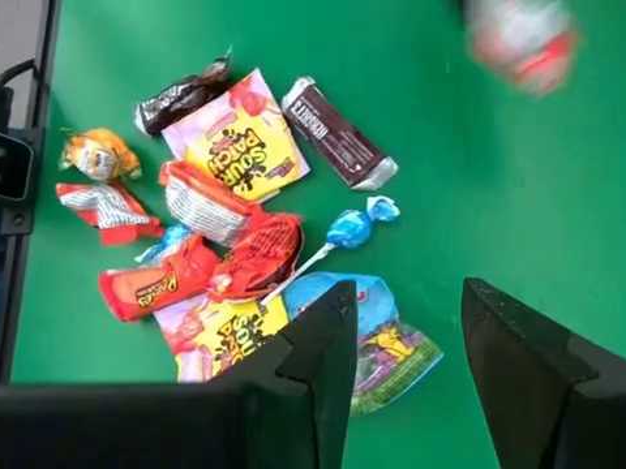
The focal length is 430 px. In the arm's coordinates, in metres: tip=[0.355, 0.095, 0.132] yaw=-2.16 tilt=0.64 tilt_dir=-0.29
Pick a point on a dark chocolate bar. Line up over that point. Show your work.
Dark chocolate bar: pixel (338, 133)
Where the gripper would land: (438, 324)
Gap right in the picture ~ -0.054 m
Gap up in the picture ~ 0.113 m
Picture right, in the arm's axes = (cos(yaw), sin(yaw)) = (cos(-2.16), sin(-2.16)) = (-0.556, -0.831)
Picture up, in the arm's axes = (-sin(yaw), cos(yaw)) = (0.831, -0.556)
Move = gap right * picture right + gap up * picture up = -0.054 * (-0.556, -0.831) + 0.113 * (0.831, -0.556) = (0.124, -0.018) m
Target = tip + move = (0.355, 0.095) + (0.124, -0.018) = (0.479, 0.077) m
Length of the move = sqrt(0.124**2 + (-0.018)**2) = 0.125 m
Lined up to begin with (within 0.02 m)? 0.125 >= 0.02, so no
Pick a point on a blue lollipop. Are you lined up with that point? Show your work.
Blue lollipop: pixel (343, 232)
Where the gripper would land: (438, 324)
Gap right in the picture ~ -0.049 m
Gap up in the picture ~ 0.049 m
Picture right, in the arm's axes = (cos(yaw), sin(yaw)) = (cos(-2.16), sin(-2.16)) = (-0.556, -0.831)
Picture up, in the arm's axes = (-sin(yaw), cos(yaw)) = (0.831, -0.556)
Move = gap right * picture right + gap up * picture up = -0.049 * (-0.556, -0.831) + 0.049 * (0.831, -0.556) = (0.068, 0.013) m
Target = tip + move = (0.355, 0.095) + (0.068, 0.013) = (0.423, 0.108) m
Length of the move = sqrt(0.068**2 + 0.013**2) = 0.069 m
Lined up (within 0.02 m)? 0.069 >= 0.02, so no
